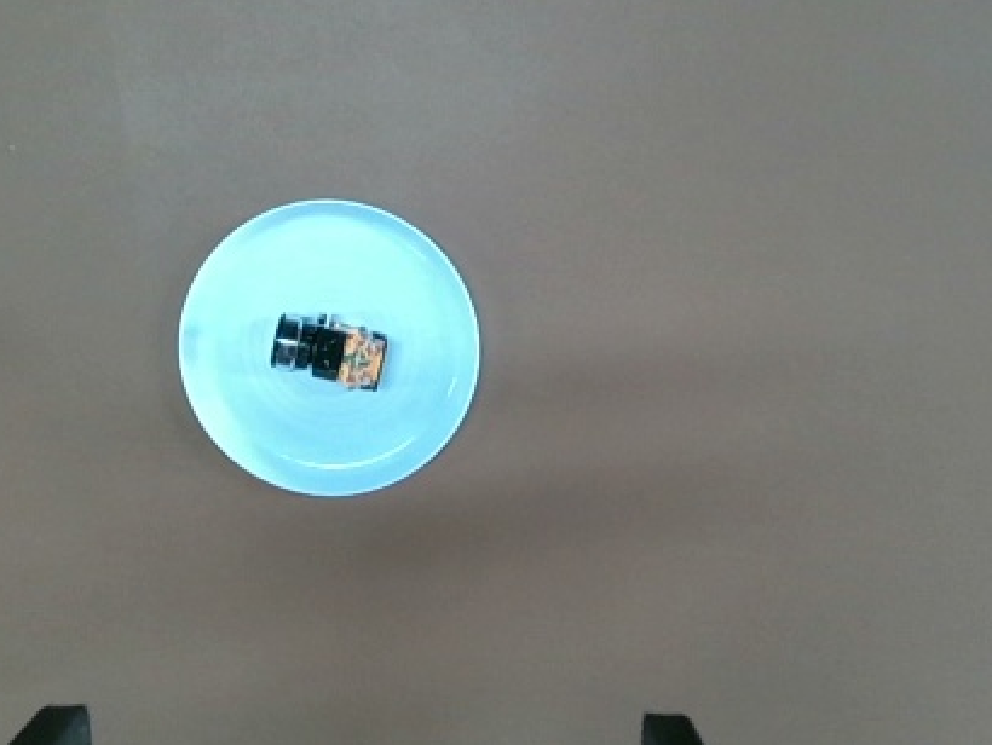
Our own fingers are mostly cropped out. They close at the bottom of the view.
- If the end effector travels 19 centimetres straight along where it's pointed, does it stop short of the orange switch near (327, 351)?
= Yes.
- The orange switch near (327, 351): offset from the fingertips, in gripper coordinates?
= 5.1 centimetres left; 3.9 centimetres up; 41.2 centimetres forward.
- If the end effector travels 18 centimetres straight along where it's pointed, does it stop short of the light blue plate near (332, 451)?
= Yes.
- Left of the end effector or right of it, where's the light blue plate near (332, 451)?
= left
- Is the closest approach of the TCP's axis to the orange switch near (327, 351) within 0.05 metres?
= No.
